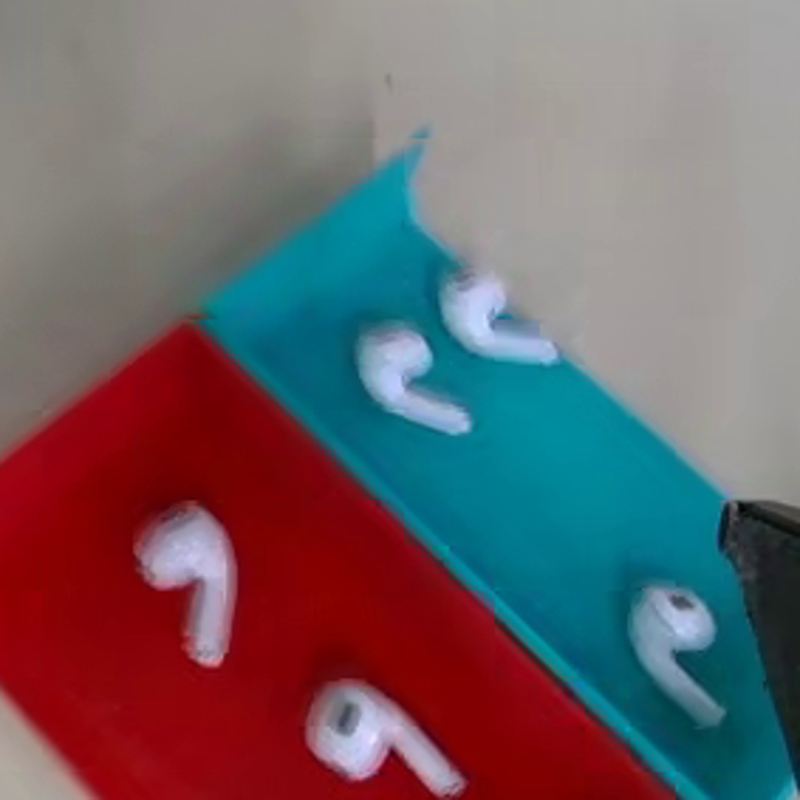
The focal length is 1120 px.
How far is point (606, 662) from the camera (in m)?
0.228
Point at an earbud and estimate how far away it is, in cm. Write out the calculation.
Location: (185, 552)
Edge pixels: (161, 515), (230, 632)
Apparent size = √((230 - 161)² + (632 - 515)²) = 136 px
Physical size ≈ 2.8 cm
Distance from the camera = focal length · physical size / apparent size = 1120 · 2.8 / 136 = 23.1 cm
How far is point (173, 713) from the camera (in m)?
0.220
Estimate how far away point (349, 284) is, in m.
0.268
